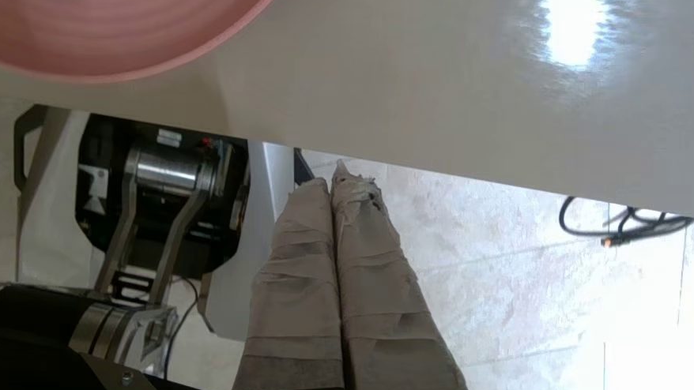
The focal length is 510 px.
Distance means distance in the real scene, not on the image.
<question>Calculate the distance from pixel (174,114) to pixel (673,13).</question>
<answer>roughly 20.1 centimeters</answer>
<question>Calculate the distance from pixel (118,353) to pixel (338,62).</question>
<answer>roughly 40.4 centimeters</answer>
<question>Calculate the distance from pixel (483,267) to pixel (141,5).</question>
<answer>roughly 123.6 centimeters</answer>
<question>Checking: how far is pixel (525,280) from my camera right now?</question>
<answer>Somewhere near 134.8 centimeters.</answer>
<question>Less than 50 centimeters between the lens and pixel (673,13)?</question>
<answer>yes</answer>
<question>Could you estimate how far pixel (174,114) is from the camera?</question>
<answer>Roughly 21.1 centimeters.</answer>
